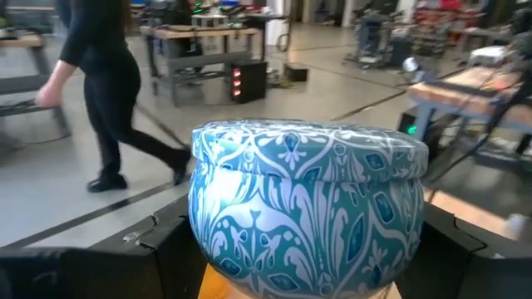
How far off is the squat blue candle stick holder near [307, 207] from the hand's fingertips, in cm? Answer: Right now, the squat blue candle stick holder near [307, 207] is 5.1 cm from the gripper tips.
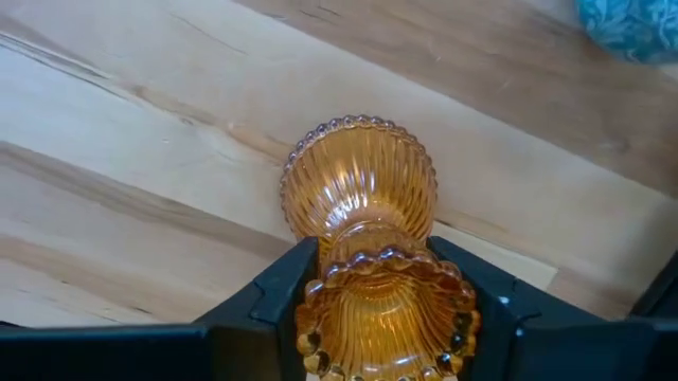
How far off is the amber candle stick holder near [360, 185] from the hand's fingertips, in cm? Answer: Right now, the amber candle stick holder near [360, 185] is 2.4 cm from the gripper tips.
